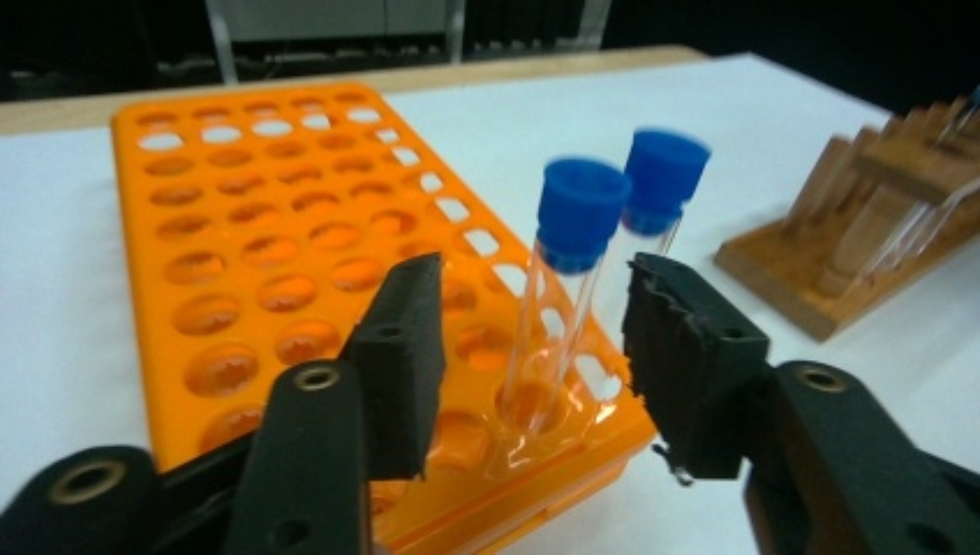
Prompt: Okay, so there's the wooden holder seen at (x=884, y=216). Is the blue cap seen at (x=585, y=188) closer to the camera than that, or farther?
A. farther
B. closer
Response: B

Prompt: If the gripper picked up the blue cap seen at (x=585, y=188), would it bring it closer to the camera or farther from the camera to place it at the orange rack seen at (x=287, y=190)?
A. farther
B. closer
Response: A

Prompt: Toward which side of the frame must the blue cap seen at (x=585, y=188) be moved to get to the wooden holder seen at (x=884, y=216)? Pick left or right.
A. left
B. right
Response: B

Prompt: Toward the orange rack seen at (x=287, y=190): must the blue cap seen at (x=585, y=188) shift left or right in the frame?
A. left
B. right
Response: A

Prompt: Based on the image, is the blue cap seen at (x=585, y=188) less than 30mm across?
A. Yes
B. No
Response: A

